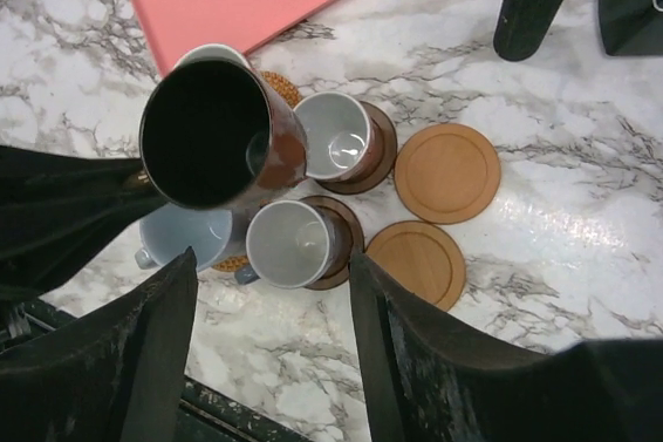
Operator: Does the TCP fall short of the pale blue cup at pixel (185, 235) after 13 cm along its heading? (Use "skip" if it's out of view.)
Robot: Yes.
